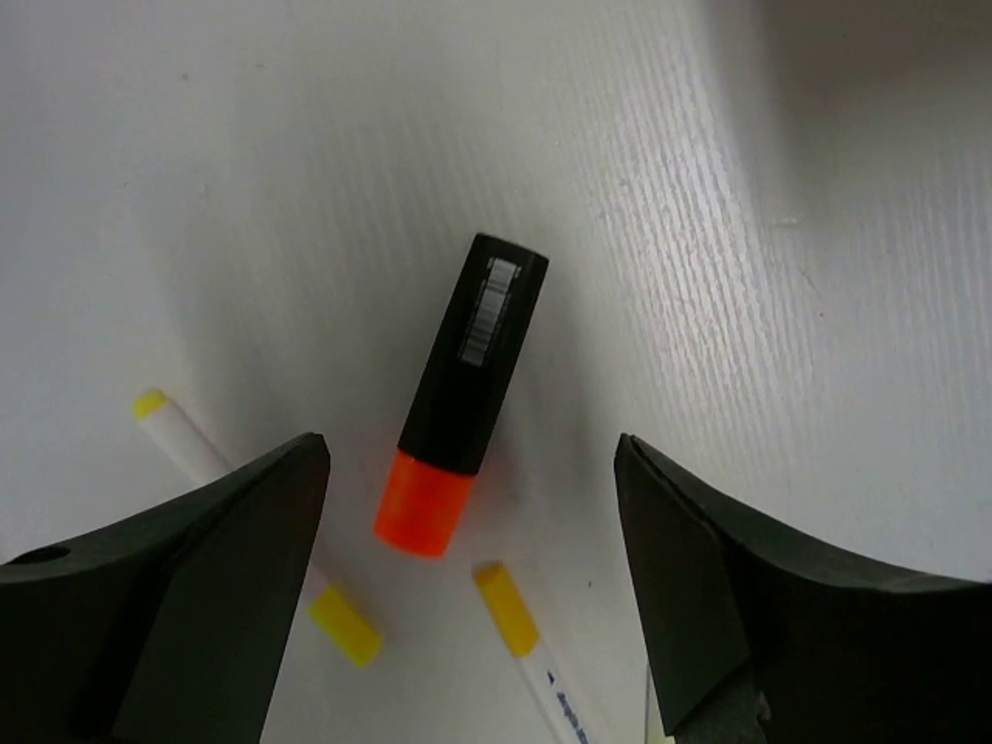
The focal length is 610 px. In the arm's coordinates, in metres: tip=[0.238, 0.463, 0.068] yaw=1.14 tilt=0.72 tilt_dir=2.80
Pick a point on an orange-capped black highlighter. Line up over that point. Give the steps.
Orange-capped black highlighter: pixel (458, 396)
Spot straight below the gripper: (487, 412)
Gap right in the image ~ -0.009 m
Gap up in the image ~ 0.006 m
Image right, in the arm's axes = (cos(yaw), sin(yaw)) = (cos(1.14), sin(1.14)) = (0.418, 0.909)
Image up, in the arm's axes = (-sin(yaw), cos(yaw)) = (-0.909, 0.418)
Move = gap right * image right + gap up * image up = -0.009 * (0.418, 0.909) + 0.006 * (-0.909, 0.418) = (-0.009, -0.006) m
Goal = tip + move = (0.238, 0.463) + (-0.009, -0.006) = (0.229, 0.457) m
Distance to move = sqrt((-0.009)**2 + (-0.006)**2) = 0.011 m
Lined up to begin with (within 0.02 m)? 0.011 < 0.02, so yes
